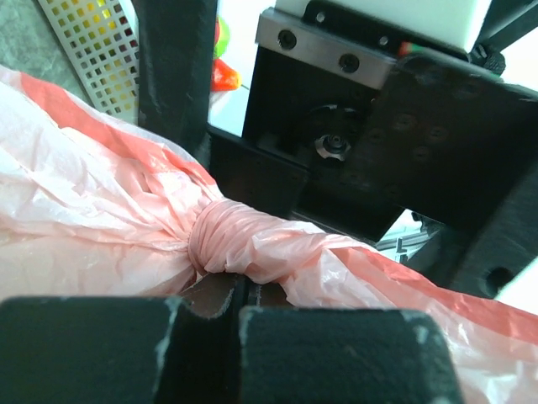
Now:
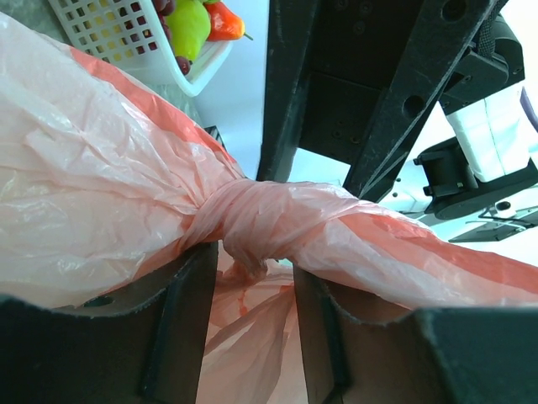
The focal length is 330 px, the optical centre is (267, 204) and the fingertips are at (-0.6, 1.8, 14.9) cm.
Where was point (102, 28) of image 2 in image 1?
[115, 83]
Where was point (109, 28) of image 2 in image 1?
[121, 83]
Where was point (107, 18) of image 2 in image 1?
[119, 75]
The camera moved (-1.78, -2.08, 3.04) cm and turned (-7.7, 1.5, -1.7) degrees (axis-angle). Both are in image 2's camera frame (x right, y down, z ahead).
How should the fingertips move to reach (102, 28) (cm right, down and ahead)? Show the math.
In image 1: (115, 83)
Lens distortion: small
Without the rotation = (115, 83) rotated by (7.7, -1.5, 1.7) degrees = (99, 23)
Shift in y = 23 − 28 = -5 px, too small to triangulate
Depth by eye ≈ 28.9 cm
Right of the camera ≈ -14.7 cm
Down from the camera ≈ -15.6 cm
Offset = (right, down, depth) − fingertips = (-14.7, -15.6, 28.9) − (-0.6, 1.8, 14.9) = (-14.1, -17.4, 14.0) cm
If I closed now, would that point be between the fingertips? no
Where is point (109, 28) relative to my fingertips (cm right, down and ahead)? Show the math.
In image 1: (121, 83)
Lens distortion: small
Without the rotation = (121, 83) rotated by (7.7, -1.5, 1.7) degrees = (106, 23)
Shift in y = 23 − 28 = -5 px, too small to triangulate
Depth by eye ≈ 28.8 cm
Right of the camera ≈ -14.0 cm
Down from the camera ≈ -15.6 cm
Offset = (right, down, depth) − fingertips = (-14.0, -15.6, 28.8) − (-0.6, 1.8, 14.9) = (-13.4, -17.4, 13.9) cm
If I closed now, would that point be between the fingertips? no
